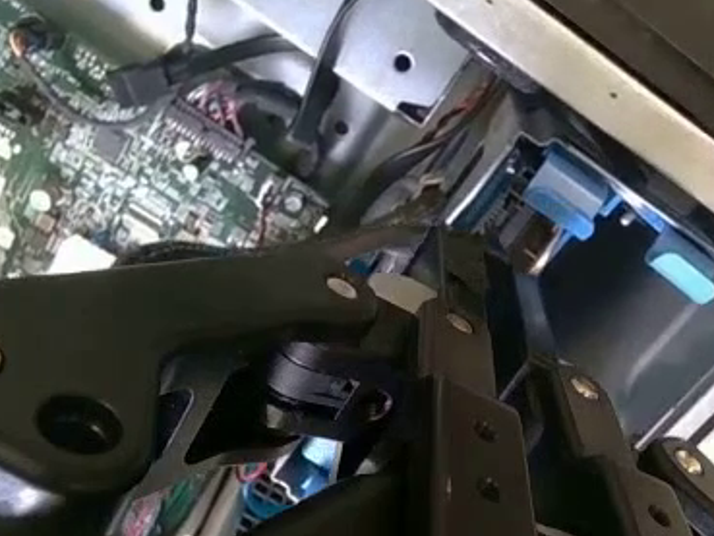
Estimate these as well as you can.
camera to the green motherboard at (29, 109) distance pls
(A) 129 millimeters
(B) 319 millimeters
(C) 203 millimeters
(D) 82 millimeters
(B)
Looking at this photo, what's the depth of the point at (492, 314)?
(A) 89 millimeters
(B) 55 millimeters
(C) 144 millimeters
(C)
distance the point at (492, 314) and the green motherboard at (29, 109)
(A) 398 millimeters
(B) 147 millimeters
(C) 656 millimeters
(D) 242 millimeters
(D)
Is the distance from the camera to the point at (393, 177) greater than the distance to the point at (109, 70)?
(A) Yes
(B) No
(B)
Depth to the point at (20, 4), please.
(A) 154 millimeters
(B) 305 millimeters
(B)
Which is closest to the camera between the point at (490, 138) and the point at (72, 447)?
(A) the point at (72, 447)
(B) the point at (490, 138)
(A)
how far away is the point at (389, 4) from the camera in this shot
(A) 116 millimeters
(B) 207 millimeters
(B)
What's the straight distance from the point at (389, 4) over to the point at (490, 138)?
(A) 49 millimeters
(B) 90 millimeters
(A)
